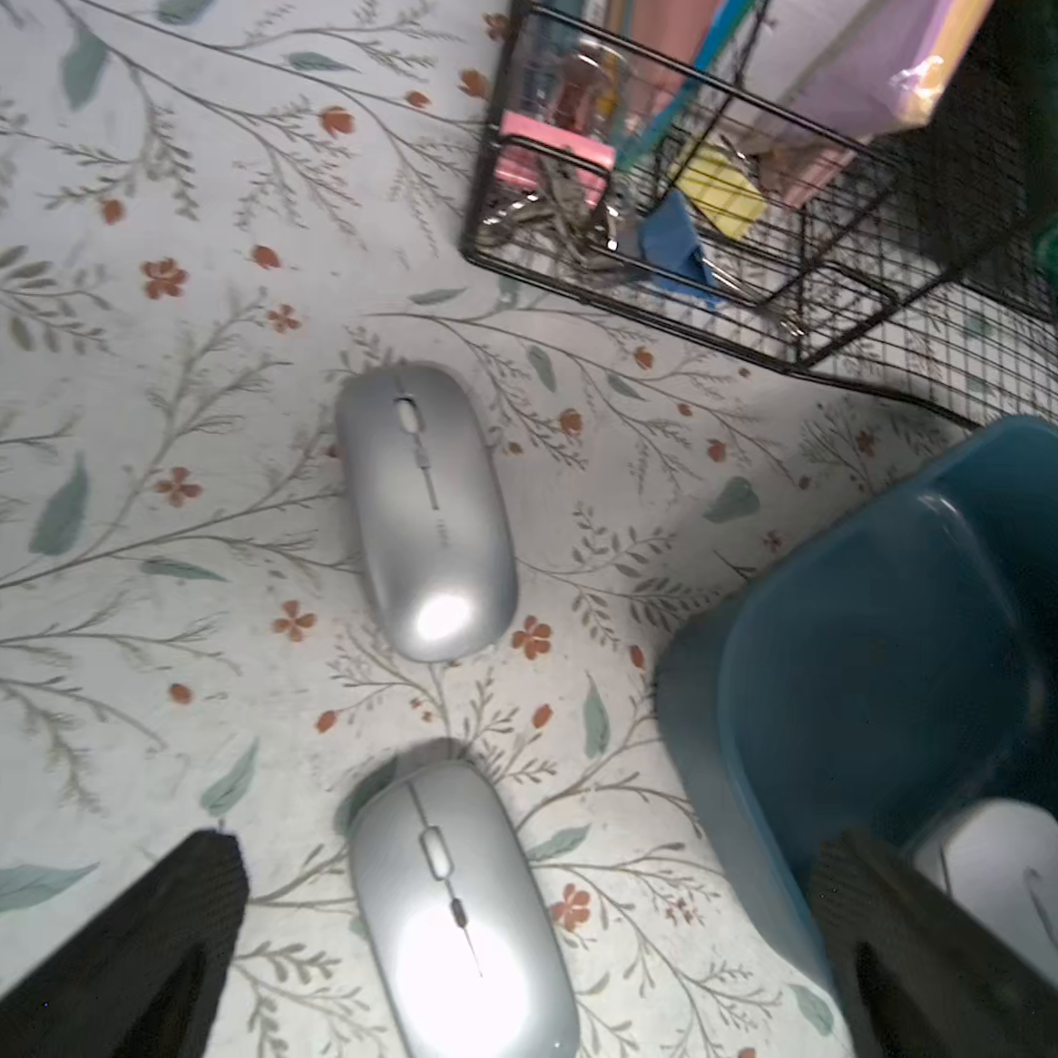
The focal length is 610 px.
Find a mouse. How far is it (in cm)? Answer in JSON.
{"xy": [458, 924], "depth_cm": 20.0}
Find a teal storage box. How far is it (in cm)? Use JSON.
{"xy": [960, 655], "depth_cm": 31.5}
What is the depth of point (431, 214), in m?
0.282
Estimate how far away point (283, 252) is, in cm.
25.6
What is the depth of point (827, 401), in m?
0.331
